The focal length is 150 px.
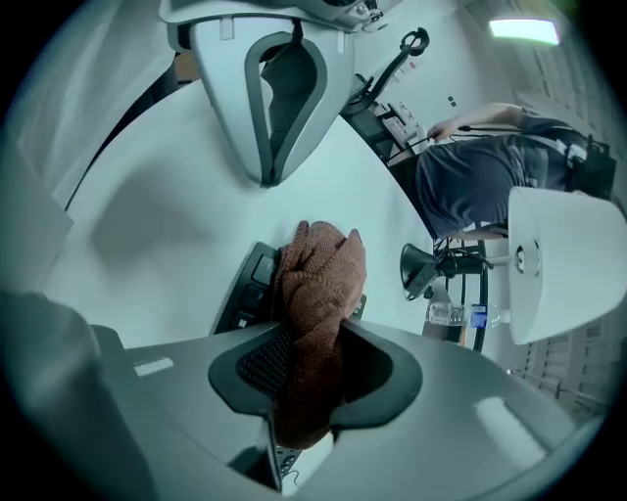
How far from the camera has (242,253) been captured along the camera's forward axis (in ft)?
0.369

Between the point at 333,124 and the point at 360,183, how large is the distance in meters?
0.109

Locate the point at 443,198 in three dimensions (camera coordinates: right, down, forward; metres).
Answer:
(0.466, -0.180, 0.425)

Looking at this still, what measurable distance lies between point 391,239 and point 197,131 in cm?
29.7

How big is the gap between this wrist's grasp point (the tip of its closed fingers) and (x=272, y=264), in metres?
0.047

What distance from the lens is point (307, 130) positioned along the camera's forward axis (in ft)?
0.262

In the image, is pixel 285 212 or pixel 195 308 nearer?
pixel 195 308

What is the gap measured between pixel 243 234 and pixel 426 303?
42.5 centimetres

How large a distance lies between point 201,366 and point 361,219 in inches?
8.26

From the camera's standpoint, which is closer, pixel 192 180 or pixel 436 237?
pixel 192 180

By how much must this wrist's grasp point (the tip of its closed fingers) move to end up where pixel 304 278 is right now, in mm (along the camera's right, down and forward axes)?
(-2, -29, 4)

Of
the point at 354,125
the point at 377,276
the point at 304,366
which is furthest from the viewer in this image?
the point at 354,125

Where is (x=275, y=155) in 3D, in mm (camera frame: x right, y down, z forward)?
(-25, -58, 82)

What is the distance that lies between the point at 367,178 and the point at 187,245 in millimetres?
250

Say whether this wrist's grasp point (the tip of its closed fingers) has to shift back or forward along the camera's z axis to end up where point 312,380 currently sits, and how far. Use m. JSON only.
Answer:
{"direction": "back", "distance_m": 0.030}

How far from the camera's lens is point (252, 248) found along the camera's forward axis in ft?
0.385

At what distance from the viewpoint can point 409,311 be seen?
25.3 centimetres

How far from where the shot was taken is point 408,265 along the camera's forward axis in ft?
0.790

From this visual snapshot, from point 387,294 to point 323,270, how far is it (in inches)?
6.15

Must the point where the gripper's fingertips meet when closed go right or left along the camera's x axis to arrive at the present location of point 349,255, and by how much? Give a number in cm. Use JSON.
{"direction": "right", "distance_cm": 3.6}

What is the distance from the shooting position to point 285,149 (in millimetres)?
81

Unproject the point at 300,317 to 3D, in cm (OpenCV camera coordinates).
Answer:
(-1.1, 5.1, 10.0)

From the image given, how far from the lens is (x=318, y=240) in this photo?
0.408ft

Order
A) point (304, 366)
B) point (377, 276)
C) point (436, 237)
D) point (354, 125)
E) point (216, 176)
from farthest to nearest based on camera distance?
1. point (354, 125)
2. point (436, 237)
3. point (377, 276)
4. point (216, 176)
5. point (304, 366)

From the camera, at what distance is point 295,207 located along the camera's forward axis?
14.4cm

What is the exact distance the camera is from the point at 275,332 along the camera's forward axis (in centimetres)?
8.6

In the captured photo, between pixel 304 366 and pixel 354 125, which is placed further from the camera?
pixel 354 125
